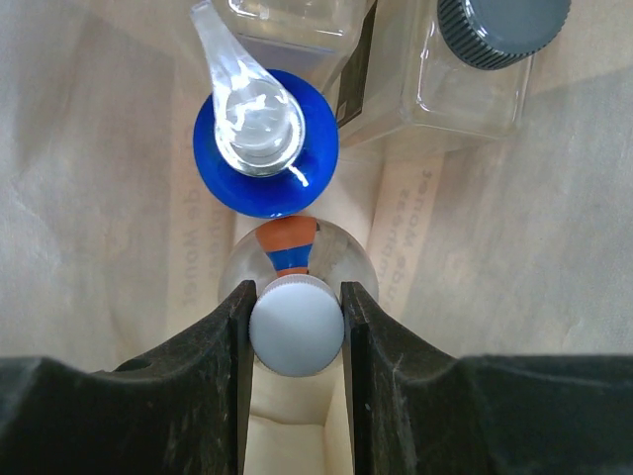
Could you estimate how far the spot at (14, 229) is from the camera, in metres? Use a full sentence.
Seen from the camera, the spot at (14, 229) lies at a depth of 0.126 m.
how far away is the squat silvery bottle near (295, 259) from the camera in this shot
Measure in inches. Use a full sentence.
The distance between the lens and the squat silvery bottle near (295, 259) is 6.5 in.
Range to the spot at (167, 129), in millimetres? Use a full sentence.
The spot at (167, 129) has a depth from the camera of 199 mm.
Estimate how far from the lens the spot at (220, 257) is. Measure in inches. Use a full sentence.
From the viewpoint of this photo, the spot at (220, 257) is 10.4 in away.
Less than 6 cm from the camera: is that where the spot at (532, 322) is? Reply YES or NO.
NO
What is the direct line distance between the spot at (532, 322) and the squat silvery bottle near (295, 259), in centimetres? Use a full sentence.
The 3D distance between the spot at (532, 322) and the squat silvery bottle near (295, 259) comes to 9.3 cm.
